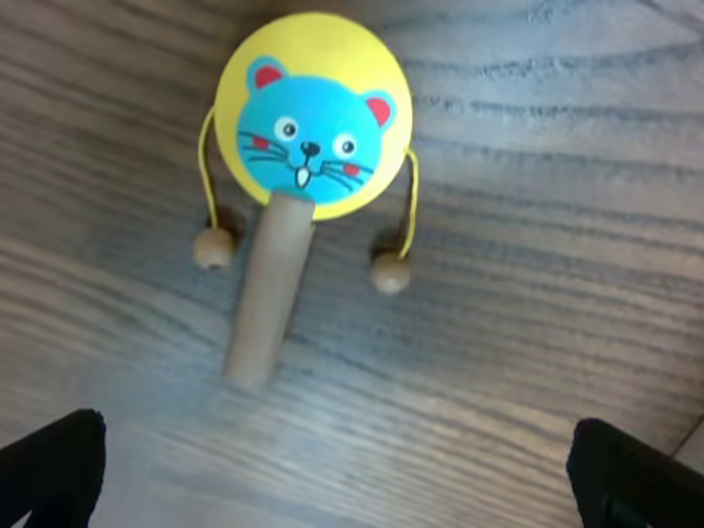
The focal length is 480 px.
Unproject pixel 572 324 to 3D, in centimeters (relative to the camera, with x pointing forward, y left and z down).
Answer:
(16.0, -7.3, 2.0)

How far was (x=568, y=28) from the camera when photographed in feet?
0.412

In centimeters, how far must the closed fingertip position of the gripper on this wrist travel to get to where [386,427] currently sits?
8.4

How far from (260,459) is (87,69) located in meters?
0.141

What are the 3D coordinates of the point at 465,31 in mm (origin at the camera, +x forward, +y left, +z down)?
(125, -30, -61)

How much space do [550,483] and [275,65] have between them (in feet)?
0.591

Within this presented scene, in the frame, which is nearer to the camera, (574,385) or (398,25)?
(398,25)

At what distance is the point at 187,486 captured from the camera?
182 millimetres

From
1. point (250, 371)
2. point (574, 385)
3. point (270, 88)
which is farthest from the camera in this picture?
point (574, 385)

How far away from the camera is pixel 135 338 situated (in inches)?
6.18

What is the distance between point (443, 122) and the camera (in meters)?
0.134

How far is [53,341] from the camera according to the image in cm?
15.7

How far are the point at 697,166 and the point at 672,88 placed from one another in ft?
0.082

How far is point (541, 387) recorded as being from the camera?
16.9 centimetres

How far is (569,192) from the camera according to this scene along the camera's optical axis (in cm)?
14.2

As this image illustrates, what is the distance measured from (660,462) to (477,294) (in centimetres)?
8.4

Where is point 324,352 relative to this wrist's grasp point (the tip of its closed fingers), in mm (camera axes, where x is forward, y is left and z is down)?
(66, 6, -4)

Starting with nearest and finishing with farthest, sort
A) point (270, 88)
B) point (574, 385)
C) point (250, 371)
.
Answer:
1. point (270, 88)
2. point (250, 371)
3. point (574, 385)

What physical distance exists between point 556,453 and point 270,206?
143mm

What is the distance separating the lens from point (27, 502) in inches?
2.78

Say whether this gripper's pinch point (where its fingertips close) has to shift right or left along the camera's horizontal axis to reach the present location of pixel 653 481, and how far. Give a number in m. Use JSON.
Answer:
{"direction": "right", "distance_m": 0.048}

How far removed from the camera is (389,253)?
0.147m

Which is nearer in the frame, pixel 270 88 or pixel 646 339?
pixel 270 88

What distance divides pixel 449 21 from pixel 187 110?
74 mm

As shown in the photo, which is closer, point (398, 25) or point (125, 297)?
point (398, 25)

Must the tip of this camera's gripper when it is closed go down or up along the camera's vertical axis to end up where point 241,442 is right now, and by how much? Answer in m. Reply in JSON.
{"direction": "down", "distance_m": 0.032}

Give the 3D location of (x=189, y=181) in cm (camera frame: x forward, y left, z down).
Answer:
(13.8, 4.7, -2.4)
